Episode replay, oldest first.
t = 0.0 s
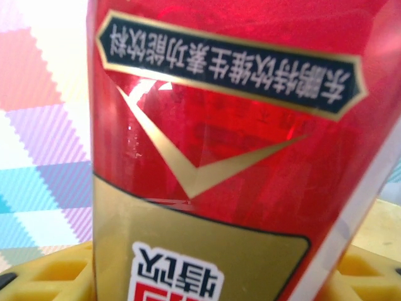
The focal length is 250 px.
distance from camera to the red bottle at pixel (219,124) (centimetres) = 5.0
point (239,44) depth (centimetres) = 4.7
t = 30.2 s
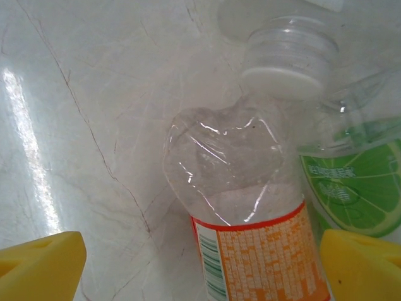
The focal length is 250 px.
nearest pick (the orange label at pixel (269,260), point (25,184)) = orange label at pixel (269,260)
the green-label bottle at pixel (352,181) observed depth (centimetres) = 9.4
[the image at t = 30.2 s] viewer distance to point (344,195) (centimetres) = 9.8
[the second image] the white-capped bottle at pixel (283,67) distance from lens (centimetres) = 10.1
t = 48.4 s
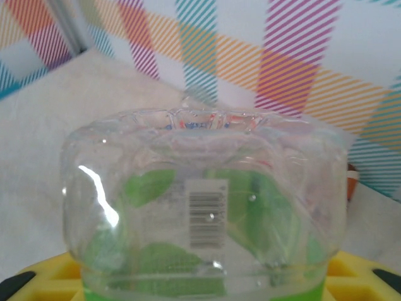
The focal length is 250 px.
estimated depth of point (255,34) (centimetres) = 36.8
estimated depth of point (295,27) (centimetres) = 32.5
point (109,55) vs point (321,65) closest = point (321,65)
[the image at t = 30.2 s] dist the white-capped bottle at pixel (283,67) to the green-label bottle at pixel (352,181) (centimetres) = 5.2
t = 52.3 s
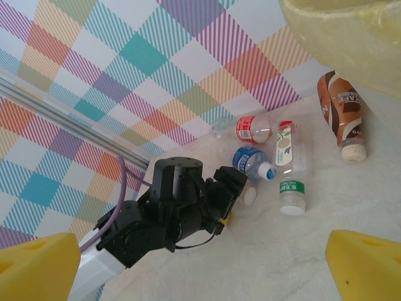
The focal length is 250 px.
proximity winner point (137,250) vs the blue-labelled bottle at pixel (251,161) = point (137,250)
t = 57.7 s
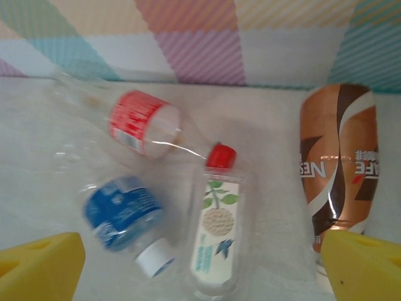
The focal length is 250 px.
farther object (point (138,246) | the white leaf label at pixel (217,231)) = point (138,246)
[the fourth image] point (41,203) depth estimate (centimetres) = 76.9
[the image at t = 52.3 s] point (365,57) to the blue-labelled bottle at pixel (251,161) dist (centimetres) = 34.3
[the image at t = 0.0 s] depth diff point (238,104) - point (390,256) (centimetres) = -23.3
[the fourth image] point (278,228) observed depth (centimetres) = 43.8
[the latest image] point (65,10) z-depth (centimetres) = 23.8
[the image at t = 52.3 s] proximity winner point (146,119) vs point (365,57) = point (365,57)
